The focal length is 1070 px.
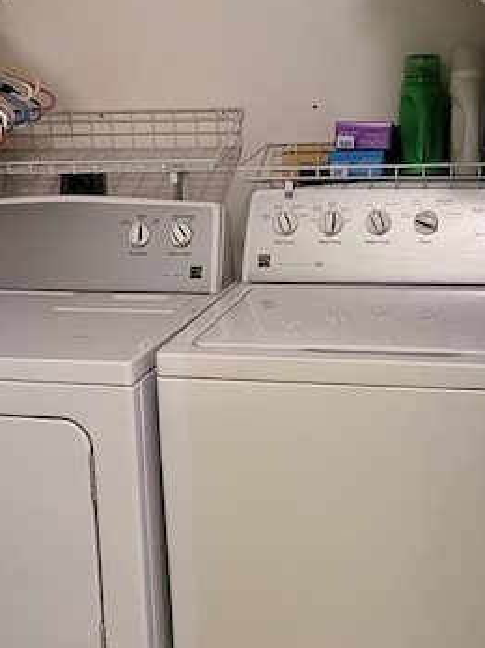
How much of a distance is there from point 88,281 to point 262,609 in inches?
31.3

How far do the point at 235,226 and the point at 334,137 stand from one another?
0.98ft

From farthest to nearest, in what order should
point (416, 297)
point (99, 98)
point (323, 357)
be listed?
point (99, 98) > point (416, 297) > point (323, 357)

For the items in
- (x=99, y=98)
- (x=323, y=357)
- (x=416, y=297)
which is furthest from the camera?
(x=99, y=98)

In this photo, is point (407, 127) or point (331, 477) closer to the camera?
point (331, 477)

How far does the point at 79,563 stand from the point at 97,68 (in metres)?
1.18

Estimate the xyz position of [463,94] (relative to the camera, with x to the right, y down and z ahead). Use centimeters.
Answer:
(43, -45, 210)

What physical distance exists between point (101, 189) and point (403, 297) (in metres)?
0.79

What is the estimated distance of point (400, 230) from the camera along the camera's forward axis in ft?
6.69

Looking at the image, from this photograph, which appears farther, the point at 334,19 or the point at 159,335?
the point at 334,19

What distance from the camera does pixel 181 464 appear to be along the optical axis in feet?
5.58

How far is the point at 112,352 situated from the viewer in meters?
1.70

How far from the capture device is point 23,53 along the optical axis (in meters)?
2.43

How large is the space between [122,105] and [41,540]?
108 cm

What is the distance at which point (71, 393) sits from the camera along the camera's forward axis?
1670mm

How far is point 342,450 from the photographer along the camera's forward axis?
163 centimetres

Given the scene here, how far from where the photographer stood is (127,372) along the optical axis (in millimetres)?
1637

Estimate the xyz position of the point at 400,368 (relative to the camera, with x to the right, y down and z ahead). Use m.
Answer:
(0.23, 0.07, 1.58)

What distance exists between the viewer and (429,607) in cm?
165

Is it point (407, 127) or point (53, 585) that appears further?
point (407, 127)

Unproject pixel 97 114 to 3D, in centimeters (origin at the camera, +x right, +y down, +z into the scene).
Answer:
(-33, -47, 240)

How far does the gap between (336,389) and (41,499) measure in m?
0.52

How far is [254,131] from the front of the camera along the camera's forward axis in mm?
2341
